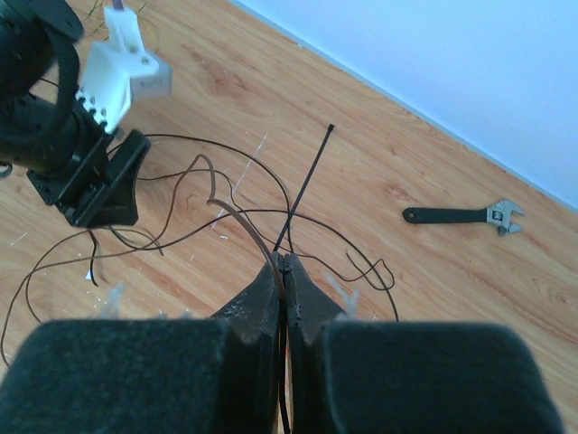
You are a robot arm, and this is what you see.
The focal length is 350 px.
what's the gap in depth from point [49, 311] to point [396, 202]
12.6 cm.
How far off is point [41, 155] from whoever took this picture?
26.5 cm.
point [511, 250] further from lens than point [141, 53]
Yep.
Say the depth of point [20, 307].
38.0 cm.
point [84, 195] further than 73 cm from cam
Nope.
